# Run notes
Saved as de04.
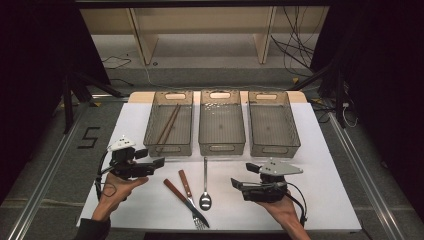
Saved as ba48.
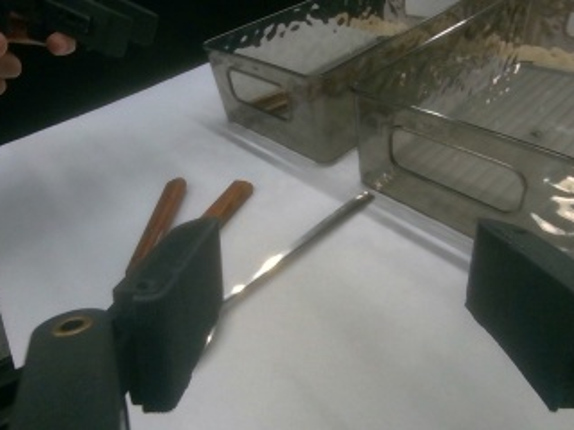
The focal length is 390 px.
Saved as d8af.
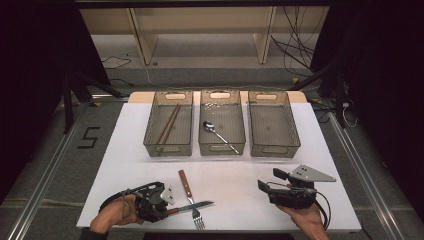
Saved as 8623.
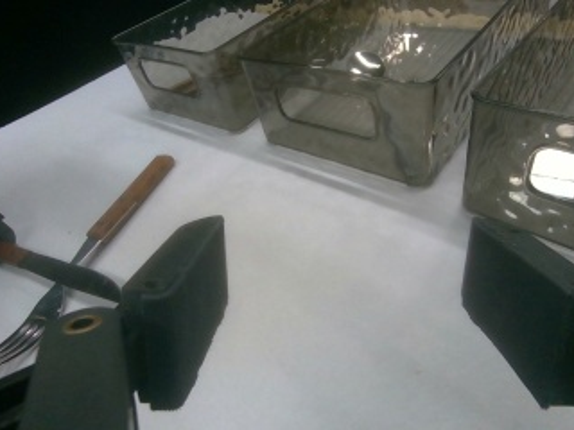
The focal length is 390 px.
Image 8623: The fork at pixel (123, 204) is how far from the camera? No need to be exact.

30 cm

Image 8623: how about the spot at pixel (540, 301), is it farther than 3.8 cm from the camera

Yes

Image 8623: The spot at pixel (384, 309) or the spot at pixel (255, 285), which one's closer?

The spot at pixel (384, 309)

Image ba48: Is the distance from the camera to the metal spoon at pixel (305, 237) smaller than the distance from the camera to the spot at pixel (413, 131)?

No

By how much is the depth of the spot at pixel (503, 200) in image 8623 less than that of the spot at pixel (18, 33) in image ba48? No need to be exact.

7 cm

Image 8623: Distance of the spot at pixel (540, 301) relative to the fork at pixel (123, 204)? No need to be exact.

29 cm

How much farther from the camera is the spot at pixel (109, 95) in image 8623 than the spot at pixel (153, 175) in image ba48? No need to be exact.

14 cm

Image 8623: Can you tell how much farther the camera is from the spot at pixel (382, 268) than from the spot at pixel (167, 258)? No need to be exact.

14 cm

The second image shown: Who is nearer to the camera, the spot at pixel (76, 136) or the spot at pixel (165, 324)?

The spot at pixel (165, 324)

